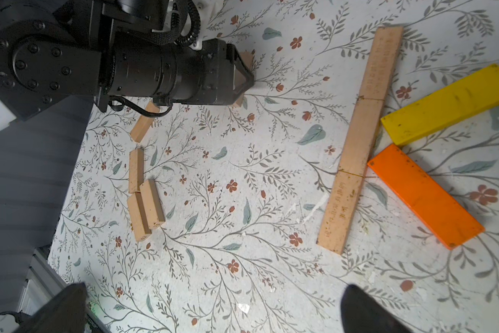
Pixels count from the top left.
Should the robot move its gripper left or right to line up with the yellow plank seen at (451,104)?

right

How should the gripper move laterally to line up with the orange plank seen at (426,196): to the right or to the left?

right

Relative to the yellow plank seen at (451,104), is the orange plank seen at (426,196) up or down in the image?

down

